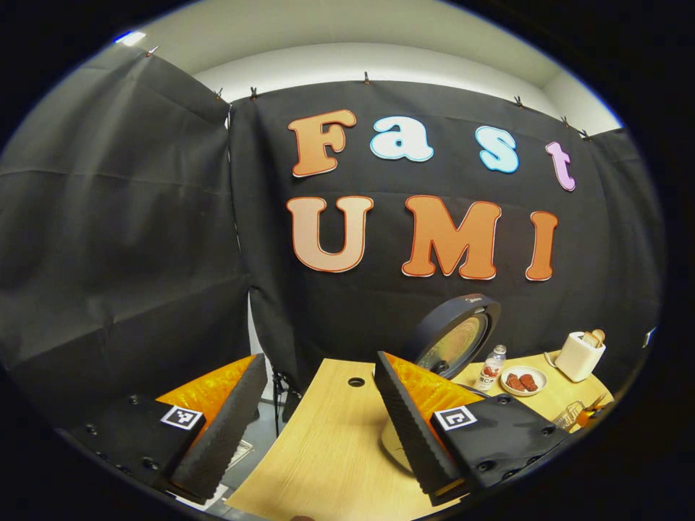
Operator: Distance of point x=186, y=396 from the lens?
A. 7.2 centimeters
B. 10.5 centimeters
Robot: A
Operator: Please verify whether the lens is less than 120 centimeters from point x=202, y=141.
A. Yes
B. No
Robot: A
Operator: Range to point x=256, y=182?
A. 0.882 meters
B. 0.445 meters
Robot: A
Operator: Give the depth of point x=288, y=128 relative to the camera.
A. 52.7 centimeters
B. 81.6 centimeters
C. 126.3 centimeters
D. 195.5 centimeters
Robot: B
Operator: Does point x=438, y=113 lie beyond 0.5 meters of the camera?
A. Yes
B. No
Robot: A
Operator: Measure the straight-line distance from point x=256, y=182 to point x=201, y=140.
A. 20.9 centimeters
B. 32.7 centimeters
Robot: B
